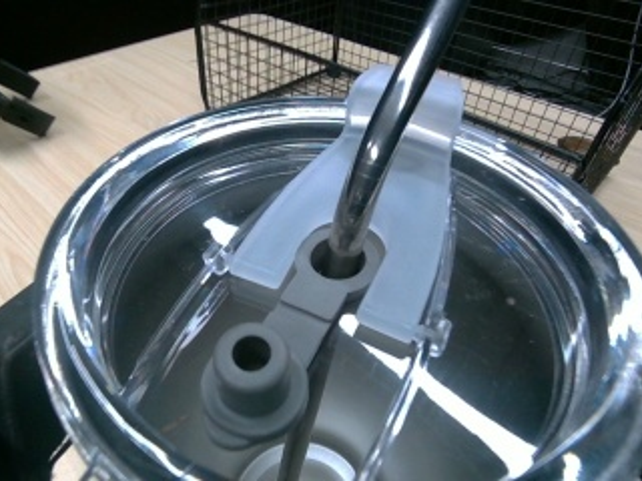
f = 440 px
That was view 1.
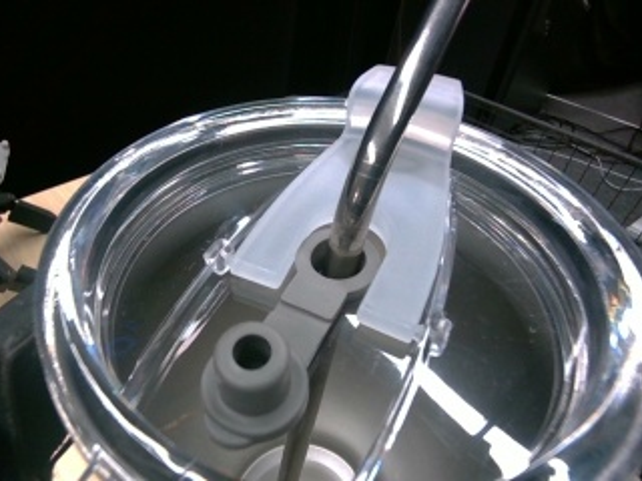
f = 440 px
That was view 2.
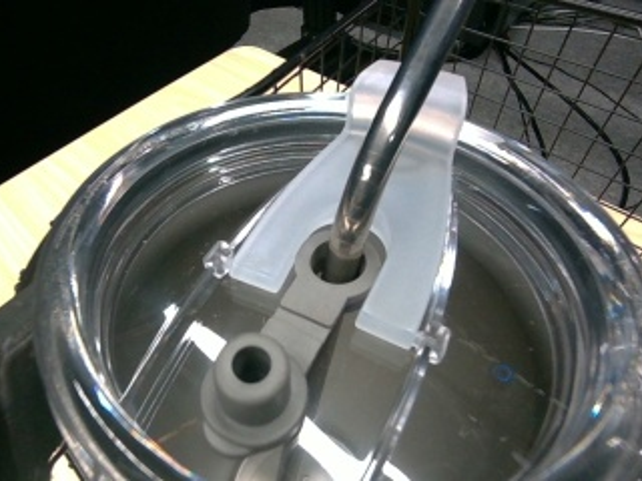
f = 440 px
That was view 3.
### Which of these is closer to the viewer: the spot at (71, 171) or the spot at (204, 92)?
spot at (71, 171)

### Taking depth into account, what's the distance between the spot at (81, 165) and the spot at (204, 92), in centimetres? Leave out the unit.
13.0

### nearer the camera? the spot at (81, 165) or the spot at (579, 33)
spot at (81, 165)

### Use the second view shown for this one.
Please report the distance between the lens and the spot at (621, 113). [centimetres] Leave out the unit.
194.9

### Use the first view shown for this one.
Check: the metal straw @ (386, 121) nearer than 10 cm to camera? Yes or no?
yes

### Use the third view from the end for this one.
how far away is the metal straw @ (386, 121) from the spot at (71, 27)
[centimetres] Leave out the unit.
144.4

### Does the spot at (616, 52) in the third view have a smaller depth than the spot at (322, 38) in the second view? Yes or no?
yes

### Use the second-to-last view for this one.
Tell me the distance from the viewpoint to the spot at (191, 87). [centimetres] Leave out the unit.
141.5

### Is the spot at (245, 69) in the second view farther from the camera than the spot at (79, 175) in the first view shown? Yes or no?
yes

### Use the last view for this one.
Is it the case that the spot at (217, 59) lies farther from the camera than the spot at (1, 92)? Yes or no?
no

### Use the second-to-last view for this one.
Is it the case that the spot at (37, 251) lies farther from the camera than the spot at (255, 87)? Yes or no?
no

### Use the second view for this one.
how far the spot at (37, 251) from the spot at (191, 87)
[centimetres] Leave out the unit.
113.8

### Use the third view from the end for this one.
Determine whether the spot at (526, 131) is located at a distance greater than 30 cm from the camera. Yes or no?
yes

